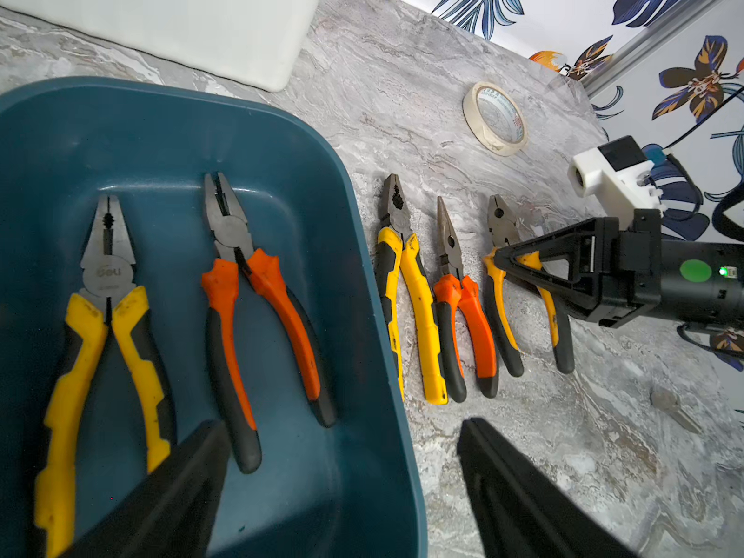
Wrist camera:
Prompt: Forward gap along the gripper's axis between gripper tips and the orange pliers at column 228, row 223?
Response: 4.7 inches

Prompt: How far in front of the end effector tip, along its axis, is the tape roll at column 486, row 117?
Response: 14.8 inches

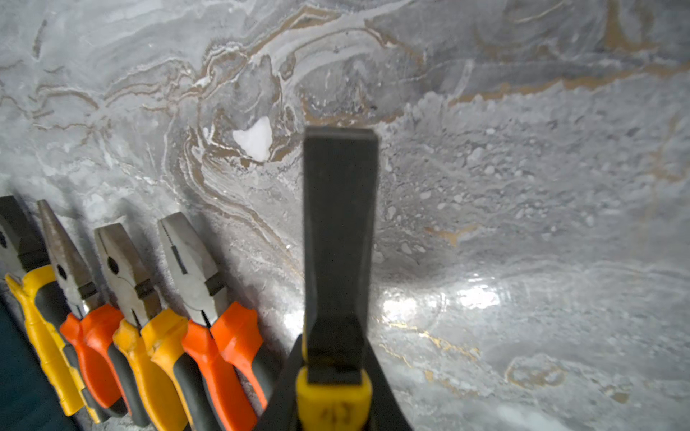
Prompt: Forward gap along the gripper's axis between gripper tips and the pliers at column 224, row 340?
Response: 0.9 inches

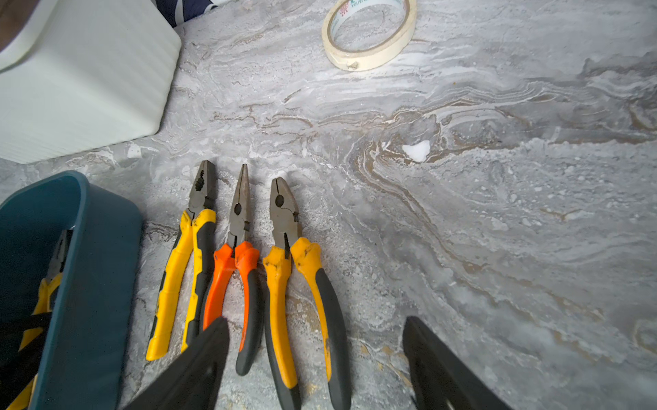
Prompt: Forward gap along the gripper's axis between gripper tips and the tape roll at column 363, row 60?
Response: 7.9 inches

